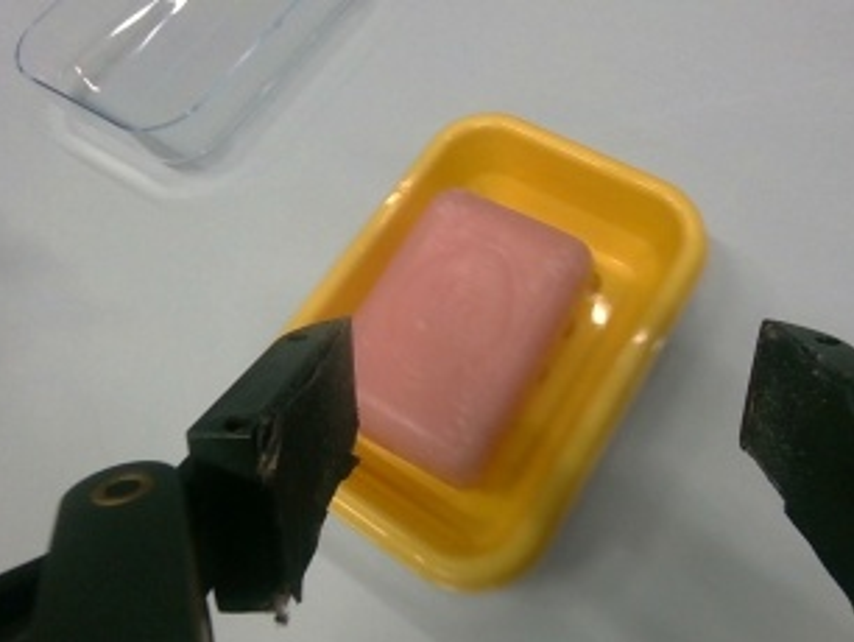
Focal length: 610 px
<question>From this vantage point, how far off is the pink soap bar, in centimetres? Tell me briefly.</question>
<answer>16.3cm from the camera.</answer>
<question>Quick question, how long is the pink soap bar, in centimetres? Tell me briefly.</question>
<answer>7.5cm or so.</answer>
<question>Width across the pink soap bar, please. [centimetres] Tell me briefly.</question>
<answer>It measures about 5.1cm.</answer>
<question>depth from camera for the soap dish seen at (x=467, y=534)
[centimetres] Tell me briefly.</question>
<answer>16.6cm.</answer>
<question>What's the spatial distance between the pink soap bar seen at (x=459, y=319) and the soap dish seen at (x=467, y=534), in centimetres? Tell me briefly.</question>
<answer>About 5.9cm.</answer>
